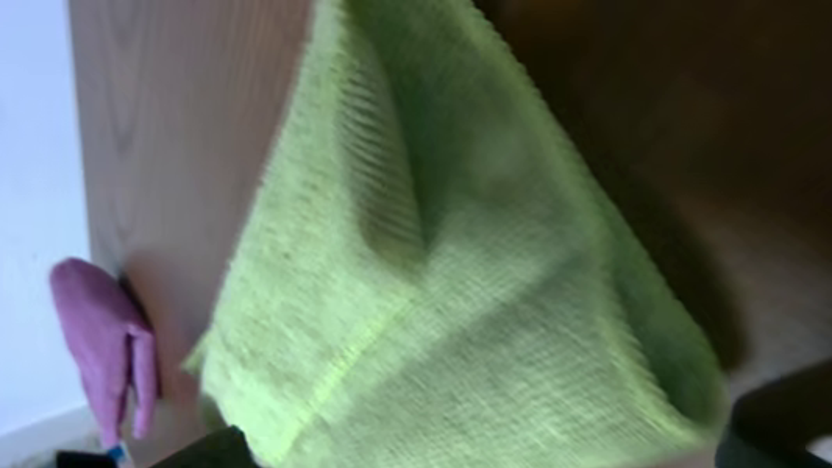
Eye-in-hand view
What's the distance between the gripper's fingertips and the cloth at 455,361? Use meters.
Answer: 0.04 meters.
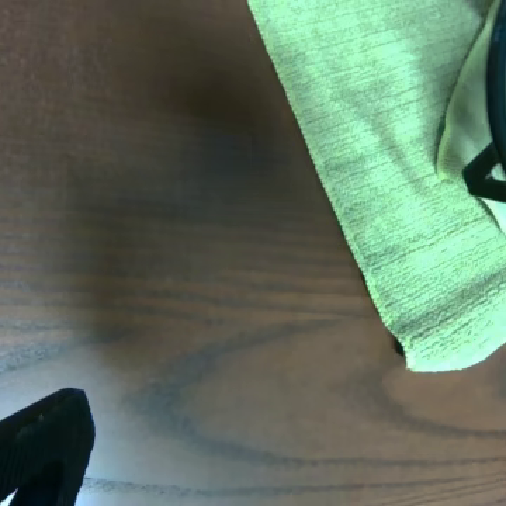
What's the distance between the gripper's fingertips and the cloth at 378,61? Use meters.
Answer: 0.23 meters.
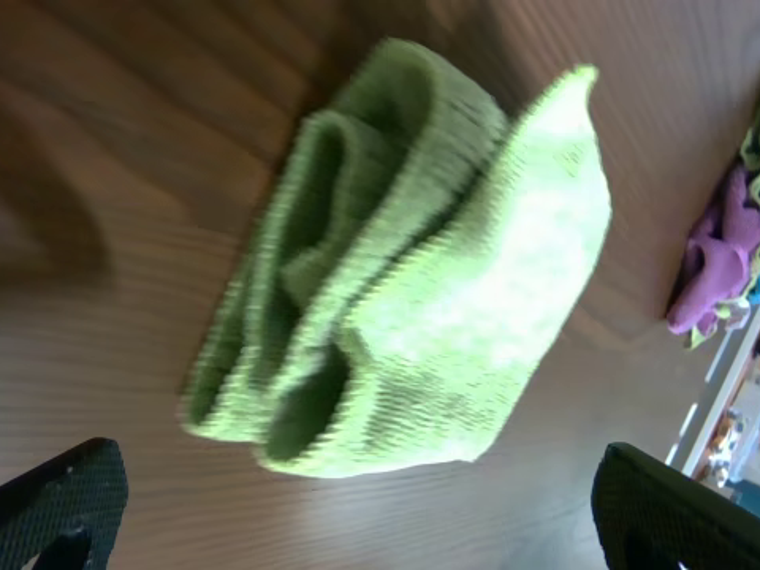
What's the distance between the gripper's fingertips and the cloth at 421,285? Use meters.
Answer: 0.06 meters.
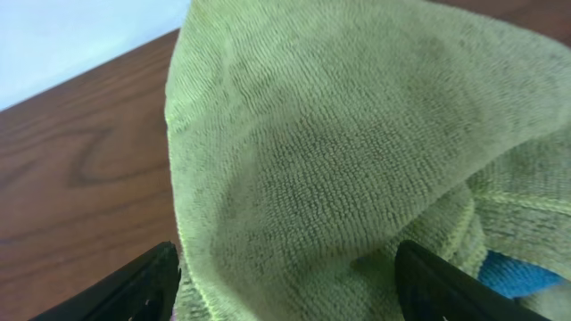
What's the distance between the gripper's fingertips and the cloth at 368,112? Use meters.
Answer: 0.06 meters.
